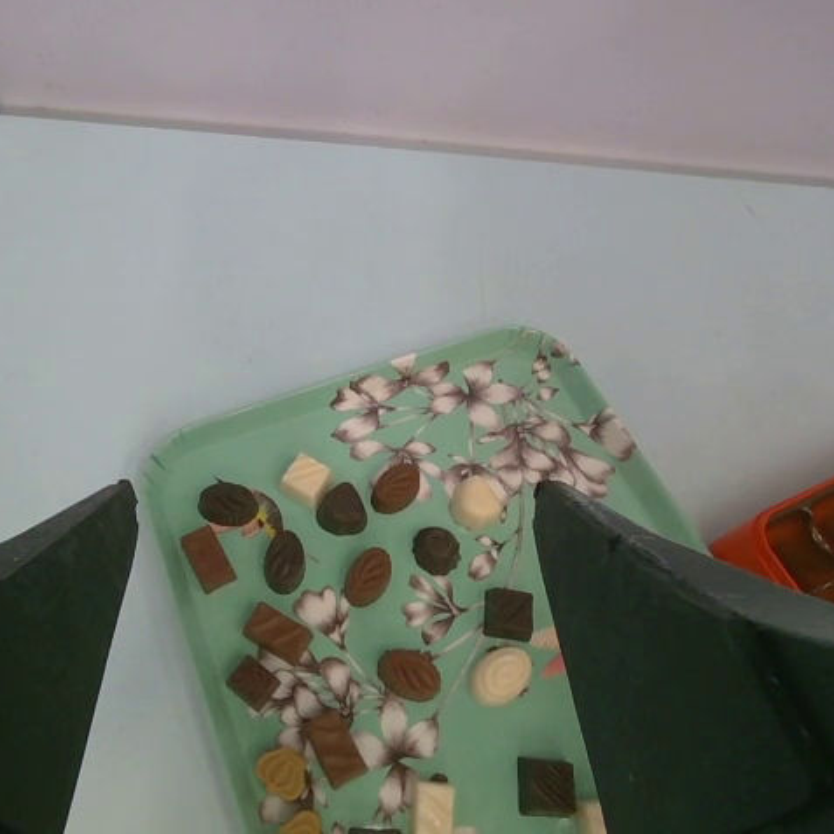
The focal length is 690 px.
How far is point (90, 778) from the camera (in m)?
0.344
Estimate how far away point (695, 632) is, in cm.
8.2
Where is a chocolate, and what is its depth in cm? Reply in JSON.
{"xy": [208, 562], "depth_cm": 39.1}
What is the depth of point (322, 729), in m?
0.352
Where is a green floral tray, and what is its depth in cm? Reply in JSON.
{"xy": [500, 406], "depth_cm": 47.1}
